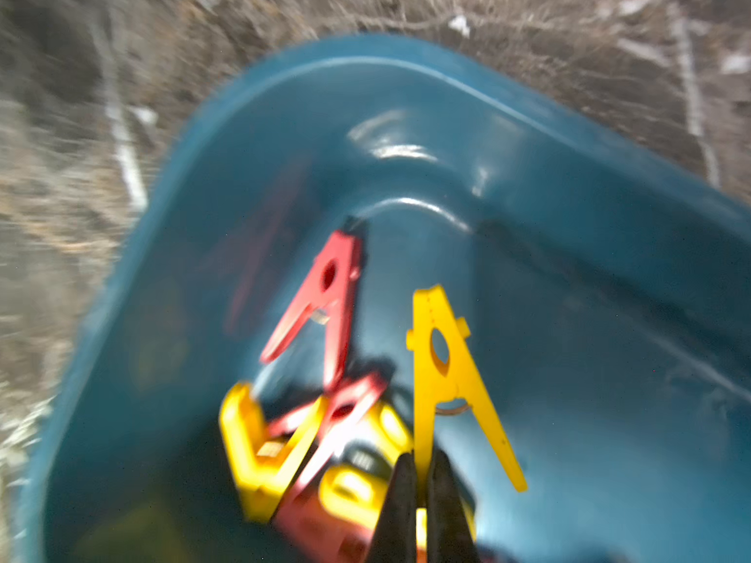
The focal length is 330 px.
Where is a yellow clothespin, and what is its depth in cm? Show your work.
Location: (266, 460)
Opposite edges: (221, 430), (300, 464)
Size in pixels = √((300 − 221)² + (464 − 430)²) = 86 px
True size ≈ 2.9 cm
Distance = focal length × true size / size in pixels = 330 × 2.9 / 86 = 11.1 cm
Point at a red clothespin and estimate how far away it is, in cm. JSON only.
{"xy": [328, 289], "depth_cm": 12.2}
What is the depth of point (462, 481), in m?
0.128
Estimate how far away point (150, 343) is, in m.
0.088
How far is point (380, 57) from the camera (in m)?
0.066
